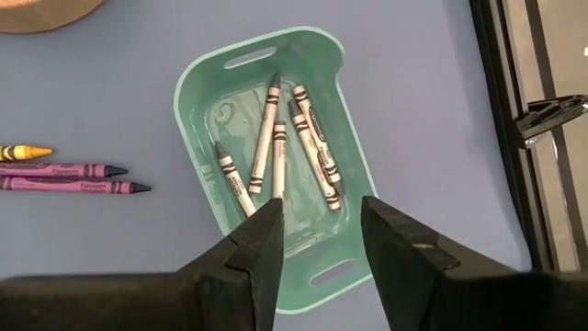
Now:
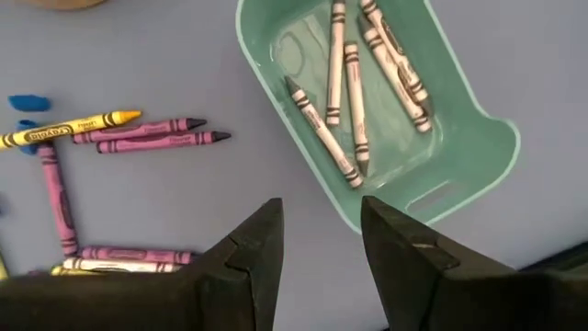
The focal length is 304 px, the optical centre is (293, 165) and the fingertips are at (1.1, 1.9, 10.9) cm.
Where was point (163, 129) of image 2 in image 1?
[74, 172]
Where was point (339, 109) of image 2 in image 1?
[262, 180]
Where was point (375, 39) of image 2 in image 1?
[302, 123]
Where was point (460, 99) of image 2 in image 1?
[364, 186]
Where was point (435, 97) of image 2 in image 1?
[346, 181]
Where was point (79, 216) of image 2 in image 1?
out of view
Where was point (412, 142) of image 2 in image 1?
[322, 218]
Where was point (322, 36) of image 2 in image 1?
[257, 112]
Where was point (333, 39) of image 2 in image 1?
[266, 117]
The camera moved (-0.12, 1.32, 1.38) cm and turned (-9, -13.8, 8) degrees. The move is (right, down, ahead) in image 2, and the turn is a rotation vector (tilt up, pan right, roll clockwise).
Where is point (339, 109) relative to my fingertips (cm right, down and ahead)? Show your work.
Match in image 1: (262, 180)
Lens distortion: small
Without the rotation = (262, 180) rotated by (9, 13.8, -8) degrees = (335, 131)
Parallax in y = 131 - 109 = 22 px
Pixels from centre = 131 - 165 = -34 px
Depth = (focal length * move down - pixels from centre * move ahead) / parallax = (304 * 1.32 - (-34) * 1.38) / 22 = (401.28 - (-46.92)) / 22 = 448.2 / 22 = 20.4 cm
Right of the camera = (x - centre x) * depth / focal length = (339 - 293) * 20.4 / 304 = 3.1 cm
Down from the camera = (y - centre y) * depth / focal length = (109 - 165) * 20.4 / 304 = -3.8 cm
From the fingertips = (right, down, depth) - fingertips = (3.1, -3.8, 20.4) - (1.1, 1.9, 10.9) = (2.0, -5.7, 9.5) cm
Between the fingers? no
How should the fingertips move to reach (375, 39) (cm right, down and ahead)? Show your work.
Match in image 1: (302, 123)
Lens distortion: small, but the point shifts too little to triangulate reliably
Depth by eye ≈ 20.0 cm
Right of the camera = (x - centre x) * depth / focal length = (375 - 293) * 20.0 / 304 = 5.4 cm
Down from the camera = (y - centre y) * depth / focal length = (39 - 165) * 20.0 / 304 = -8.3 cm
From the fingertips = (right, down, depth) - fingertips = (5.4, -8.3, 20.0) - (1.1, 1.9, 10.9) = (4.3, -10.2, 9.1) cm
Between the fingers? no
